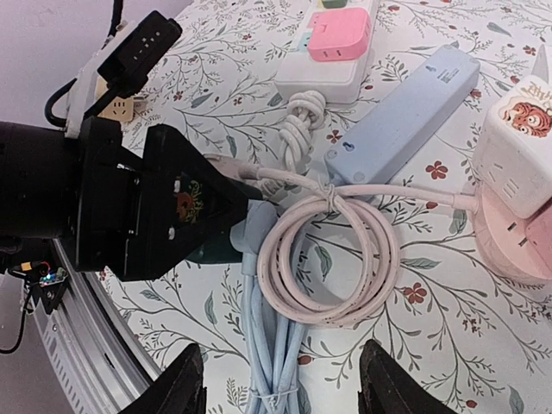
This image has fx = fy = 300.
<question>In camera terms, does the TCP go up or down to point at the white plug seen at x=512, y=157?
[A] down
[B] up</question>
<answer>B</answer>
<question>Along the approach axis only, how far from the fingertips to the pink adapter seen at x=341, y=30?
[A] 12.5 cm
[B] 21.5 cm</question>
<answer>B</answer>
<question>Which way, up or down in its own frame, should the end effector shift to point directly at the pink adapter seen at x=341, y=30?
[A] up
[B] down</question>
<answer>A</answer>
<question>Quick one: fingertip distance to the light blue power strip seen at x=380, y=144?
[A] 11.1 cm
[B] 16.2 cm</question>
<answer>B</answer>
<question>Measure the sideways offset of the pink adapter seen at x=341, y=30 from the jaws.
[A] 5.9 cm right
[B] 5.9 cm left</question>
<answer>A</answer>
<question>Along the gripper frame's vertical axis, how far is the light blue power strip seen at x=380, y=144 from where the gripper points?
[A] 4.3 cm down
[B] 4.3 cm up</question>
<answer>B</answer>
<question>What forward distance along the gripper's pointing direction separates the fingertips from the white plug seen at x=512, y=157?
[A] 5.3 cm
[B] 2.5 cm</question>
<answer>A</answer>
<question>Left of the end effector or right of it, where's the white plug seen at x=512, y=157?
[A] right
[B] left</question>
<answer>A</answer>
